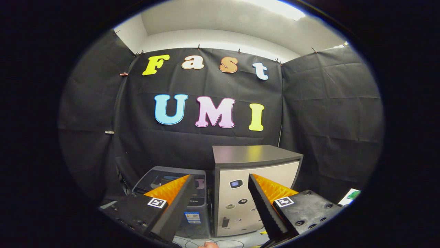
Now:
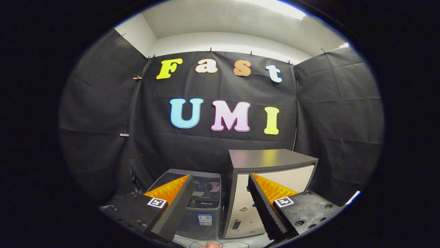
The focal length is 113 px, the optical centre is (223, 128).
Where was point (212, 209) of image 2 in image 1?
[198, 207]
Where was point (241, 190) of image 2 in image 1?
[226, 187]
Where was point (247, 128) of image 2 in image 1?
[232, 125]
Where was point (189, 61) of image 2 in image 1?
[176, 57]
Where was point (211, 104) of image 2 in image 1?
[195, 100]
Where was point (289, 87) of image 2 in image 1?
[275, 85]
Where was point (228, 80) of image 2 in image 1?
[214, 77]
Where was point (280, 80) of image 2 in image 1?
[266, 77]
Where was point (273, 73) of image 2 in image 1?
[259, 71]
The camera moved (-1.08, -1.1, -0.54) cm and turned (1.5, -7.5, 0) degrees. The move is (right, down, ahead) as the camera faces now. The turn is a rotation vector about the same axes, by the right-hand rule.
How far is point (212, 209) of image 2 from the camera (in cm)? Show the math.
In image 1: (198, 207)
Lens distortion: too large to triangulate
Estimated depth ~ 38.8 cm
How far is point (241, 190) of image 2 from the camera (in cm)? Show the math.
In image 1: (226, 187)
Lens distortion: too large to triangulate
Estimated depth ~ 35.6 cm
